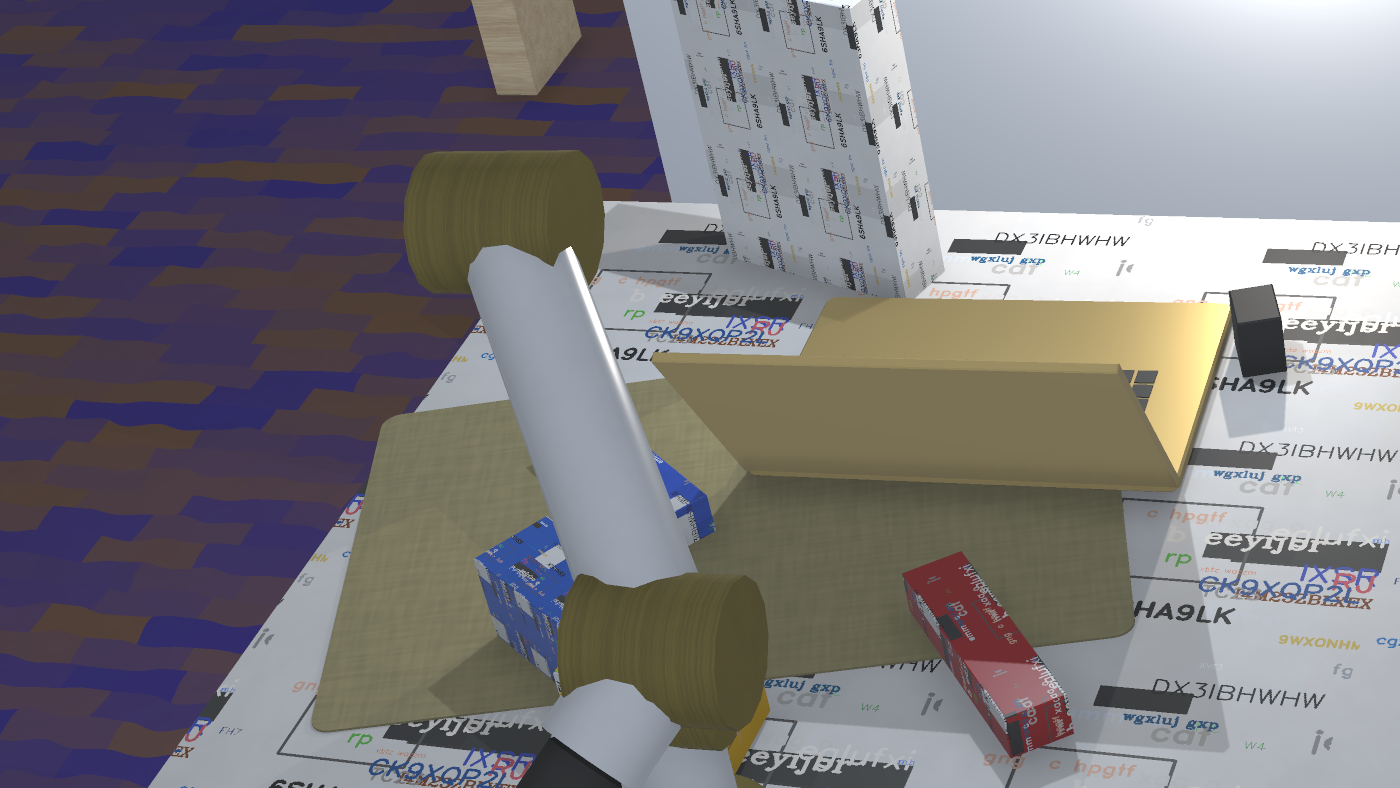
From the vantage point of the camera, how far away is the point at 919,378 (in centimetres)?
210.6

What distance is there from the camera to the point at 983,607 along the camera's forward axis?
210.4cm

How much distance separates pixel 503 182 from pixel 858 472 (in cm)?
72.7

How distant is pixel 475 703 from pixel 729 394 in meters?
0.30

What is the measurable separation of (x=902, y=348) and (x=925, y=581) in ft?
1.12

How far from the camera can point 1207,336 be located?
2362 millimetres

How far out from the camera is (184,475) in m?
3.63

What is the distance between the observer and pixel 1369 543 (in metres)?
2.14

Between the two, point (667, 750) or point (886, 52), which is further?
point (886, 52)

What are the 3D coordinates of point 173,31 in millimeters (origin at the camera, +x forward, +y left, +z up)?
(4677, 832, 573)

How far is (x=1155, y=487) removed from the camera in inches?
87.70

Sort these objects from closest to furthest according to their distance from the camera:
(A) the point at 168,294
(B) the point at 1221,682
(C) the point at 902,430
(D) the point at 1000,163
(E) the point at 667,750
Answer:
(E) the point at 667,750 → (B) the point at 1221,682 → (C) the point at 902,430 → (D) the point at 1000,163 → (A) the point at 168,294

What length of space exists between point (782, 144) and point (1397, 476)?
1.988 feet

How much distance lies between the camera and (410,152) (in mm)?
4192

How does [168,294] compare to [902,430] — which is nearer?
[902,430]

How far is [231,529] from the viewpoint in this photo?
351.6 centimetres

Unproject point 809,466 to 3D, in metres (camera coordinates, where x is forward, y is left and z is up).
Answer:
(2.316, -0.086, -0.057)
